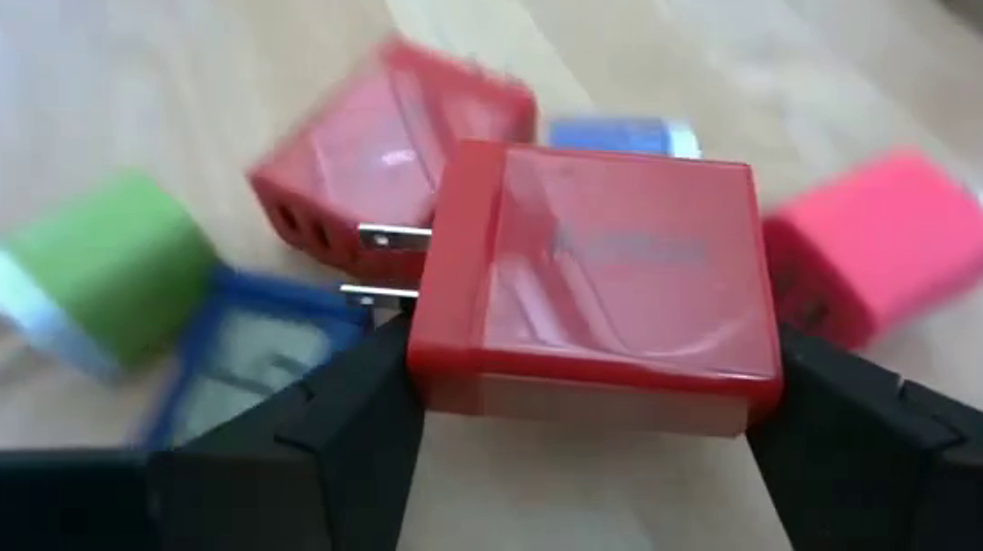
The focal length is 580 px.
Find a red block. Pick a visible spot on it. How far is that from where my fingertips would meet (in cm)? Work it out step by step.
Where the fingertips would meet: pixel (576, 330), depth ≈ 10.9 cm
Red block: pixel (351, 172), depth ≈ 12.9 cm
Forward = object depth − fingertip depth = 12.9 − 10.9 = 2.0 cm
Right of the fingertips ≈ -4.8 cm
Down from the fingertips ≈ -3.2 cm
Straight-line distance = √(forward² + right² + down²) = √(2.0² + (-4.8)² + (-3.2)²) = 6.1 cm
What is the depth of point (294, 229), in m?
0.139
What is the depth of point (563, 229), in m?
0.093
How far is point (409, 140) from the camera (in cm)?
13.5
